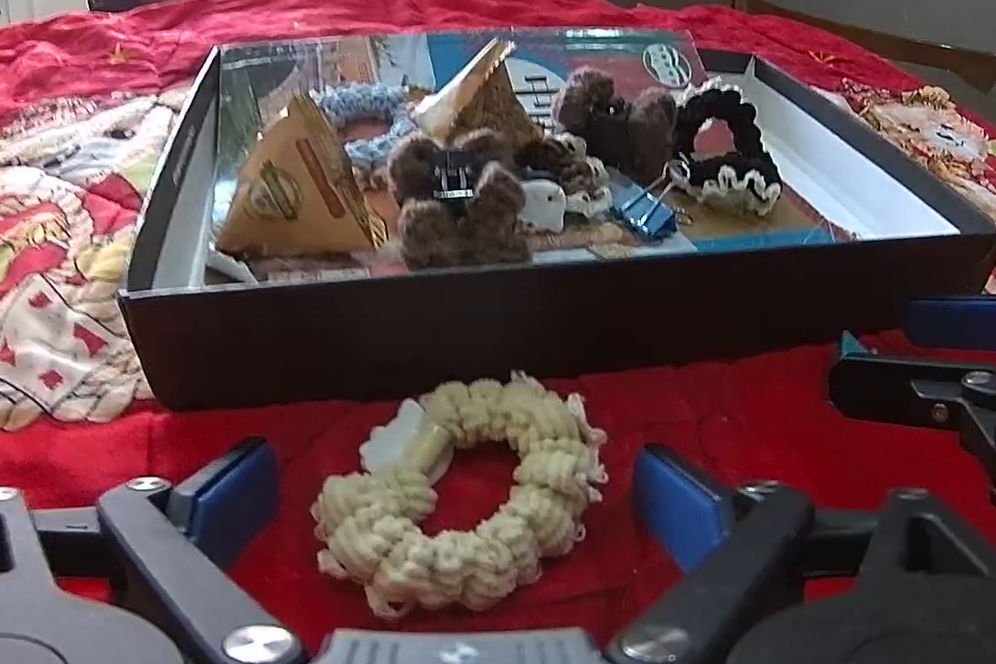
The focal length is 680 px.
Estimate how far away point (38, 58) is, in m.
0.405
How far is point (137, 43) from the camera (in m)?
0.425
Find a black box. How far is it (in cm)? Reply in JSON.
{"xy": [358, 336], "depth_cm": 17.2}
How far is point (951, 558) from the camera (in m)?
0.070
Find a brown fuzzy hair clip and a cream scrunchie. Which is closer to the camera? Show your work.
Brown fuzzy hair clip: pixel (460, 199), depth ≈ 20.6 cm
Cream scrunchie: pixel (369, 518), depth ≈ 13.7 cm
Compare the depths: 13.7 < 20.6
Closer: cream scrunchie
